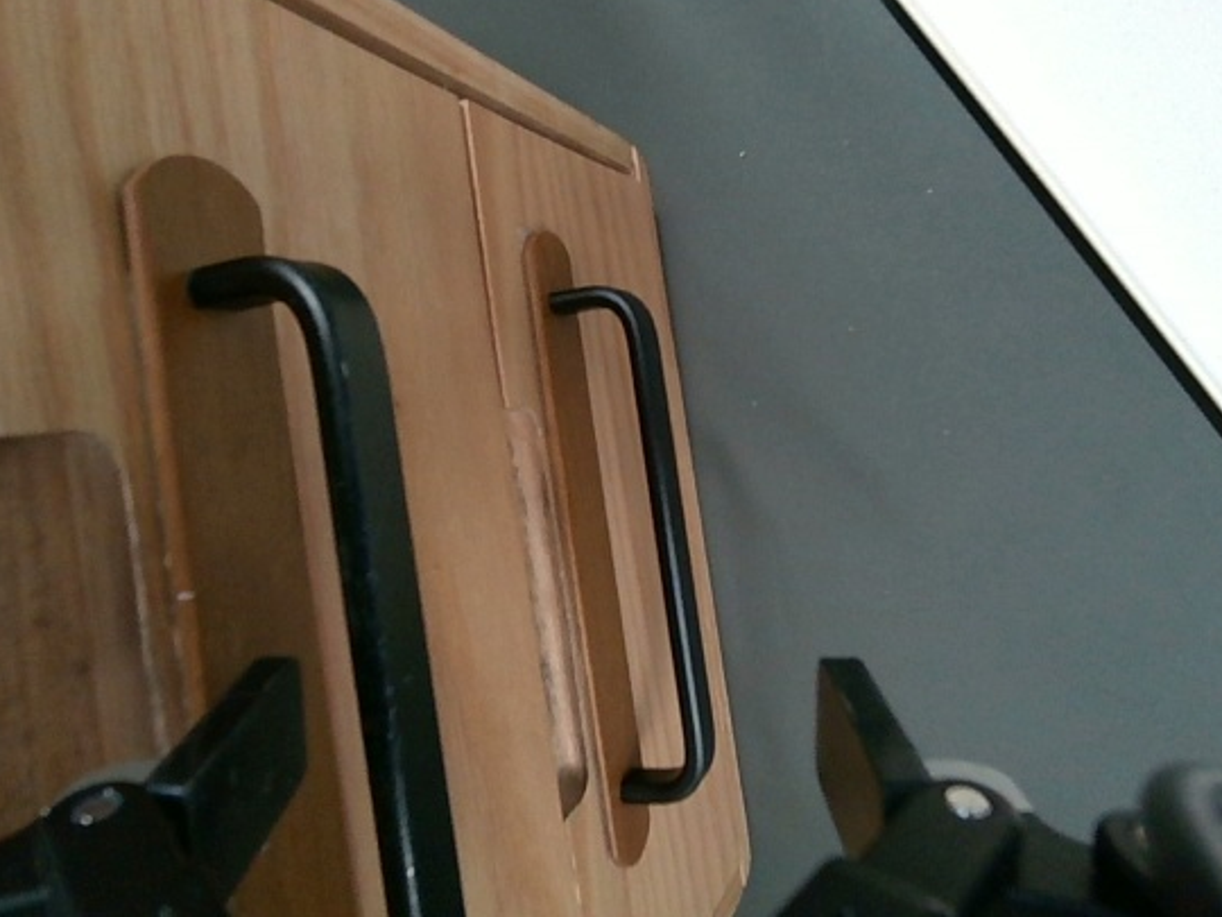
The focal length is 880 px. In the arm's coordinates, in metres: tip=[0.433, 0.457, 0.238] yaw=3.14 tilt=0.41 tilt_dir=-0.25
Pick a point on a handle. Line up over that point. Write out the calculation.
Handle: pixel (648, 786)
Going straight down, the gripper lands at: (809, 472)
Gap right in the image ~ -0.029 m
Gap up in the image ~ -0.084 m
Image right, in the arm's axes = (cos(yaw), sin(yaw)) = (cos(3.14), sin(3.14)) = (-1.000, 0.002)
Image up, in the arm's axes = (-sin(yaw), cos(yaw)) = (-0.002, -1.000)
Move = gap right * image right + gap up * image up = -0.029 * (-1.000, 0.002) + (-0.084) * (-0.002, -1.000) = (0.029, 0.084) m
Target = tip + move = (0.433, 0.457) + (0.029, 0.084) = (0.462, 0.541) m
Length of the move = sqrt(0.029**2 + 0.084**2) = 0.089 m
Lined up to begin with (within 0.02 m)? 0.089 >= 0.02, so no
